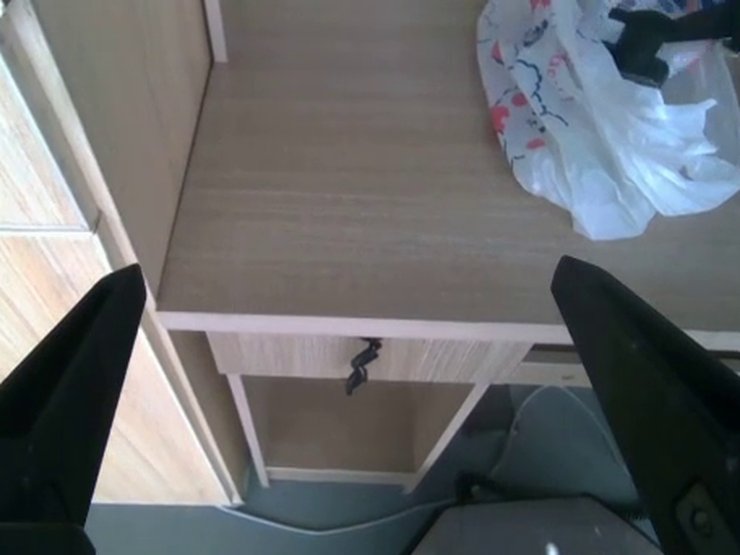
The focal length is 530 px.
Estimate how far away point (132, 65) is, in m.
0.340
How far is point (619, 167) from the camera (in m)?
0.404
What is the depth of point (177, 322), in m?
0.416
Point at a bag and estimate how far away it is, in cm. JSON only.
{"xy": [627, 151], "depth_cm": 38.8}
